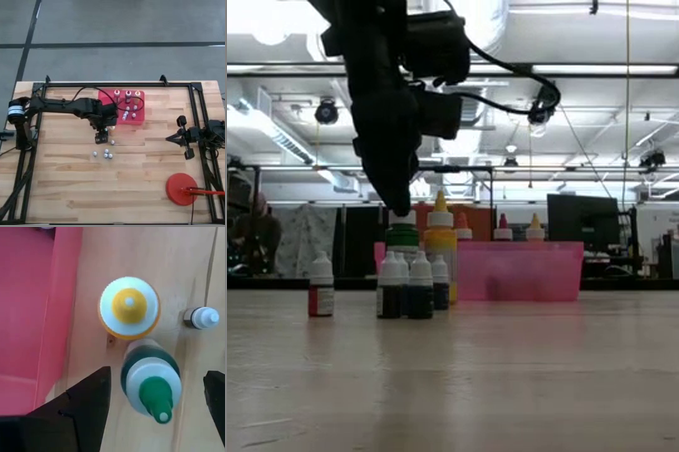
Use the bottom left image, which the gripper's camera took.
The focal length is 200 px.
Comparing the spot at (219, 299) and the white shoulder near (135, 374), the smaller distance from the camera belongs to the white shoulder near (135, 374).
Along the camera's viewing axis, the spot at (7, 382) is 20.0cm out.
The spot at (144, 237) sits 17.7cm from the camera.
